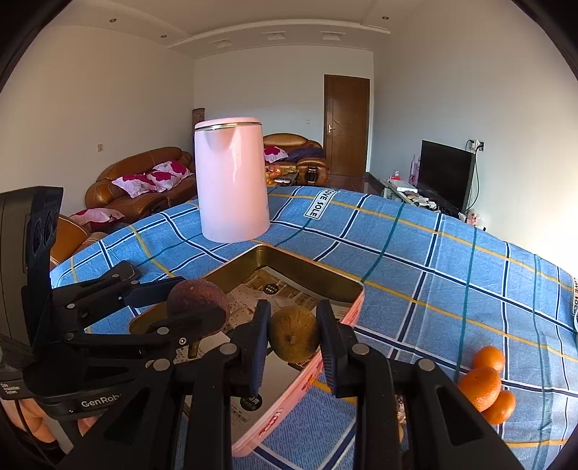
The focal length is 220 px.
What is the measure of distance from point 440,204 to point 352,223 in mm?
1549

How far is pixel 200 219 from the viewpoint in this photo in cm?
45.7

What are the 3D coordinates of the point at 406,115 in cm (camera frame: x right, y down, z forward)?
(151.2, -158.2, 230.9)

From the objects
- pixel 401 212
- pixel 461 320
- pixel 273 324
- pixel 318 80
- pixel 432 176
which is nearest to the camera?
pixel 273 324

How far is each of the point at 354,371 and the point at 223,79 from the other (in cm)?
474.7

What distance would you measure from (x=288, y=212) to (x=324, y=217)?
0.082 m

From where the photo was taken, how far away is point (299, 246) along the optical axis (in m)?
0.372

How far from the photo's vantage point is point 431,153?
155.5cm

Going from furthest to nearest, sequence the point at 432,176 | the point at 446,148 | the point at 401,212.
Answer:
1. the point at 432,176
2. the point at 446,148
3. the point at 401,212

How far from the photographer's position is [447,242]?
1.010ft

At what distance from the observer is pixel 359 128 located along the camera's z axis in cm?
386.0

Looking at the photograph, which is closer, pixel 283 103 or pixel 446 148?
pixel 446 148

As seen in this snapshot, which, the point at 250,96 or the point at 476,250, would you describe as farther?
the point at 250,96

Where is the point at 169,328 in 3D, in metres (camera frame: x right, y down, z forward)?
(-0.068, 0.052, 0.105)

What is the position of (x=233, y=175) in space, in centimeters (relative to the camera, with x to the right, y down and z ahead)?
(-9.0, -9.7, 34.5)

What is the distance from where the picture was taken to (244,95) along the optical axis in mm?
3586

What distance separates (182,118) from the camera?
338.7 centimetres

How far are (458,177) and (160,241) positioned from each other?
1728 millimetres

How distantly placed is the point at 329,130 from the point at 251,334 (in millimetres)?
4432

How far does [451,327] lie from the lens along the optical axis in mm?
197

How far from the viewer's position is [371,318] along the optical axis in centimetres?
22.6

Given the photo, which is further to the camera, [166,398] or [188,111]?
[188,111]

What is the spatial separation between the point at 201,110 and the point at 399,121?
3575mm
